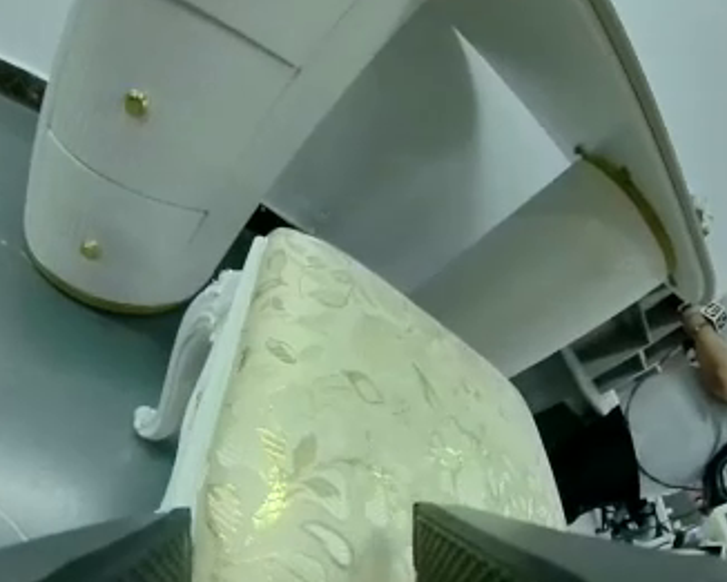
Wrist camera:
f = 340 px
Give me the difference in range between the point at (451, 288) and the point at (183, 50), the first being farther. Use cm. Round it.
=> About 42 centimetres further away.
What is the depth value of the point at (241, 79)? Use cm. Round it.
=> About 31 centimetres from the camera.
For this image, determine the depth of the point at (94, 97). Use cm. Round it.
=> 27 centimetres, roughly.
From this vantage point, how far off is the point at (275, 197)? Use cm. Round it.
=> Estimated at 90 centimetres.
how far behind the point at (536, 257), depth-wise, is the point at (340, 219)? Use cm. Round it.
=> Estimated 38 centimetres.
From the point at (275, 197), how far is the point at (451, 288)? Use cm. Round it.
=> Straight line: 53 centimetres.
